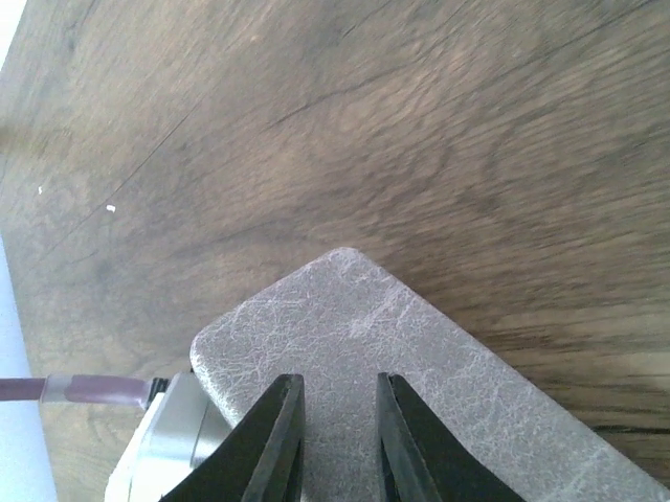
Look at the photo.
farthest of point (x=376, y=487) and point (x=293, y=16) ... Point (x=293, y=16).
distance camera to point (x=176, y=80) ... 24.6 cm.
greater camera distance (point (x=604, y=355), point (x=327, y=49)) ... Point (x=327, y=49).
Euclidean point (x=583, y=373)–point (x=327, y=49) ... 15.3 cm.
straight-line distance point (x=434, y=342) to point (x=376, y=487) ... 4.6 cm.
point (x=434, y=342) depth estimate ... 12.3 cm.
point (x=583, y=373) depth ... 12.4 cm.
distance point (x=176, y=80) to point (x=293, y=16) ... 10.2 cm.
